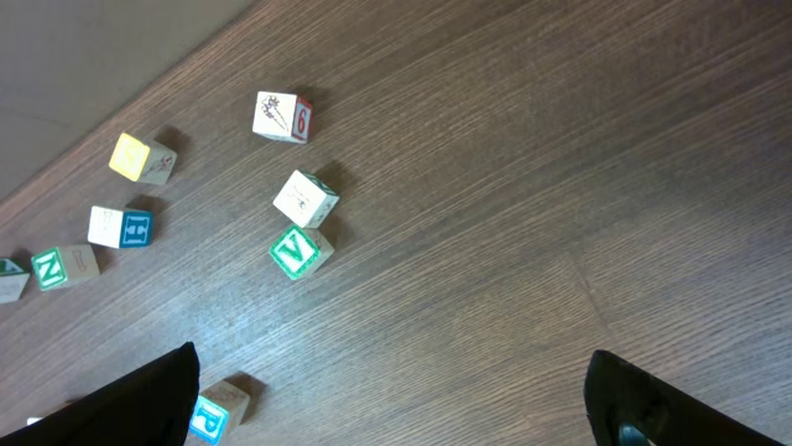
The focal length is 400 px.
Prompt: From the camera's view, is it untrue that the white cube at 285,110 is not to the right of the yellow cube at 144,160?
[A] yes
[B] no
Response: [A] yes

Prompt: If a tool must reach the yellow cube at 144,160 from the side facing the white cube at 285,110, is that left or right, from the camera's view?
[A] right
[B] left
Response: [A] right

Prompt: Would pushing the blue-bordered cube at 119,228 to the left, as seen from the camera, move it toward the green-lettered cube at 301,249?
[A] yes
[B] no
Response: [B] no

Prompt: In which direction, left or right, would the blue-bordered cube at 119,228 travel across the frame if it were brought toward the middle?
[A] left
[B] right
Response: [B] right

